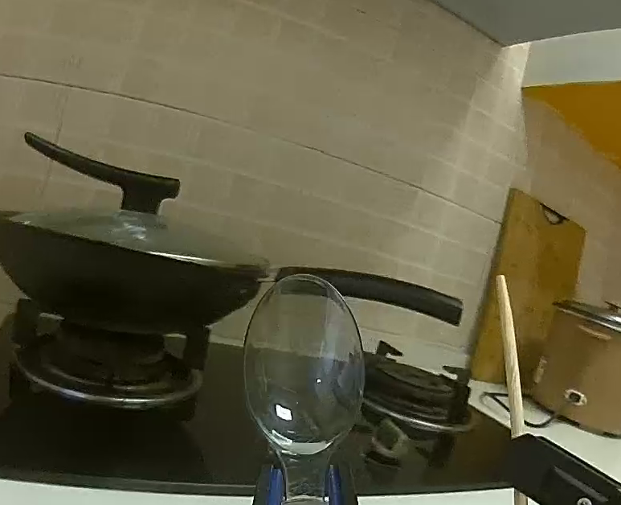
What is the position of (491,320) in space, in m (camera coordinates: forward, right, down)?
(1.058, 0.409, 0.142)

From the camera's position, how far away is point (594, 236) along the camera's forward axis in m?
1.247

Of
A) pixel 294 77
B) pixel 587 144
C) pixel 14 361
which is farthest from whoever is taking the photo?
pixel 587 144

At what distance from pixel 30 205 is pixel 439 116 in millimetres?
778

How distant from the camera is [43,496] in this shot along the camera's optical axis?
25.6 centimetres

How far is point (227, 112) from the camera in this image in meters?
0.806

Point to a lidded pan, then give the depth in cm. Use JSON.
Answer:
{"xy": [124, 268], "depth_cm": 38.2}

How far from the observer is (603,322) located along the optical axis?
841 millimetres

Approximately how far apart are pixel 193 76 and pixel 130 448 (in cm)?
61.9

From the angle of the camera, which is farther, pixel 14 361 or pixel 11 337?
pixel 11 337

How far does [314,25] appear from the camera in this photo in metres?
0.845

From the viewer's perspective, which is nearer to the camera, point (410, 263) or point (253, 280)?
point (253, 280)

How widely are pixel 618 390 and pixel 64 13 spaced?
1210 mm

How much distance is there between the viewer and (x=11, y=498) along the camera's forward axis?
9.54 inches

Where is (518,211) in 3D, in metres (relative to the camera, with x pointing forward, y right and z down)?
(1.078, 0.478, -0.110)

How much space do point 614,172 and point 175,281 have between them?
134.4cm

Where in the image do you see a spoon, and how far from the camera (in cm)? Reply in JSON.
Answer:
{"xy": [306, 373], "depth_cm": 14.1}

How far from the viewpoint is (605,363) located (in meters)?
0.829

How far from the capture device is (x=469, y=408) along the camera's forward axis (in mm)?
745
